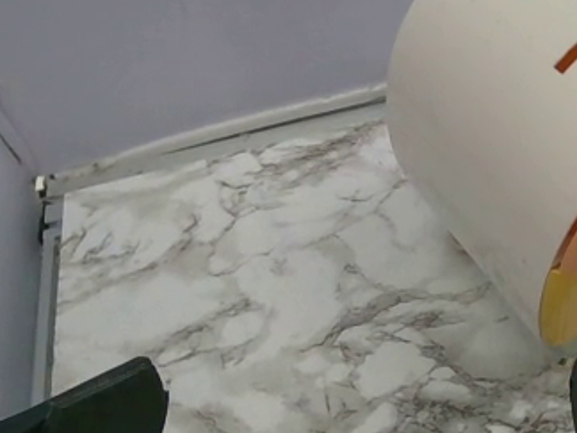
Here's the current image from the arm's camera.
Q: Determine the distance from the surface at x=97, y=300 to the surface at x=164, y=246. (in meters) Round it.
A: 0.07
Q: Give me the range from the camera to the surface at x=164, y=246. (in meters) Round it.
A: 0.63
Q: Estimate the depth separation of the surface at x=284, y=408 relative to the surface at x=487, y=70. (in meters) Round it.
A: 0.15
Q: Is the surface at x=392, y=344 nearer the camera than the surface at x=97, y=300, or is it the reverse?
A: surface at x=392, y=344
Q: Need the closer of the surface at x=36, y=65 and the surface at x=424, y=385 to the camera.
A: surface at x=424, y=385
